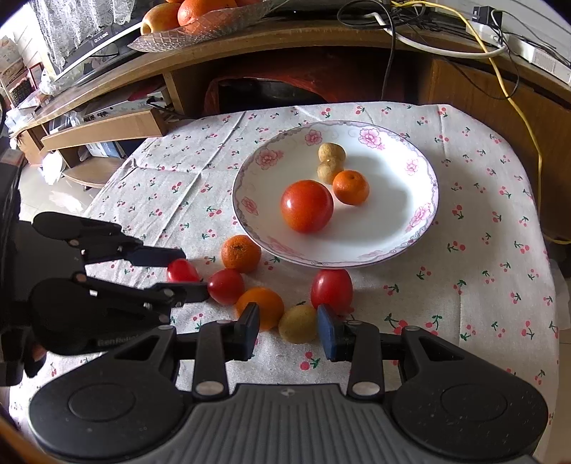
Quick one: point [239, 363] nearer the lens than point [466, 372]? Answer yes or no.
no

Estimate how far from the lens the large tomato located at [307, 205] is.
202 millimeters

Of the flowered plate located at [425, 214] and point [126, 402], which lies nearer to the camera?
point [126, 402]

Give me the range from the camera to the small yellowish-brown fruit located at [298, 323].
171 millimeters

the depth at point [361, 205]?
234 millimeters

Camera-to-point [411, 367] range?
69 millimeters

How far does the camera sit from point [400, 42]?
224 millimeters

What is the true 3D distance from the large tomato located at [307, 205] to the flowered plate located at [425, 214]?
95 millimeters

